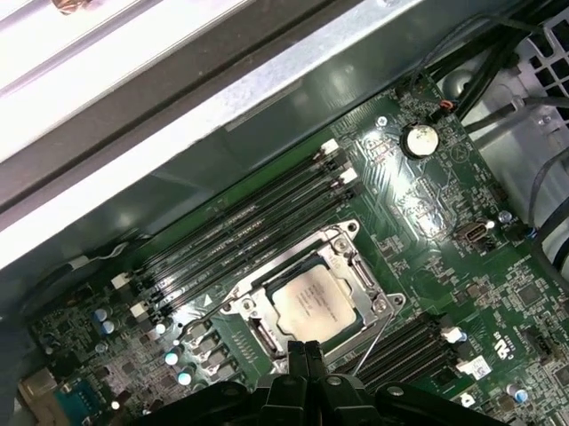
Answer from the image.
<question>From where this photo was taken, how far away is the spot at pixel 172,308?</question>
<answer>Depth: 221 millimetres.</answer>
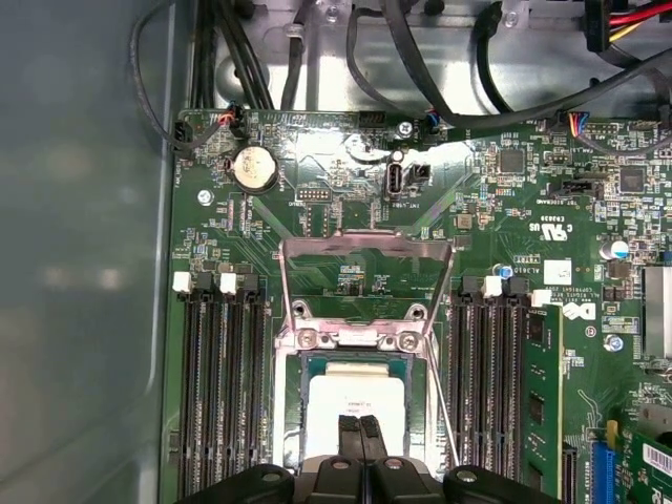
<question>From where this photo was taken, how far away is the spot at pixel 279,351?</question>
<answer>Depth: 192 millimetres.</answer>
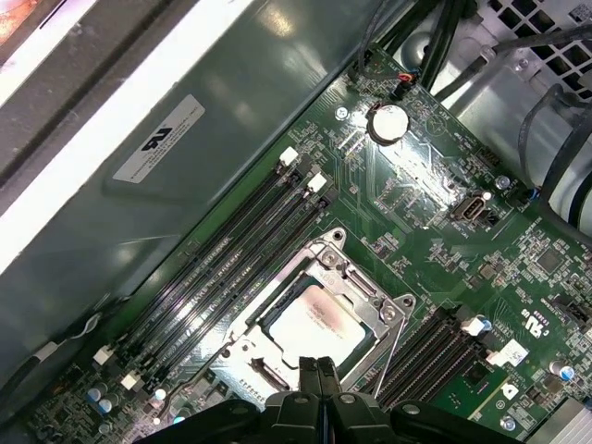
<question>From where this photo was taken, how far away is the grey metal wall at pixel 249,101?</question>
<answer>Depth: 133 millimetres.</answer>
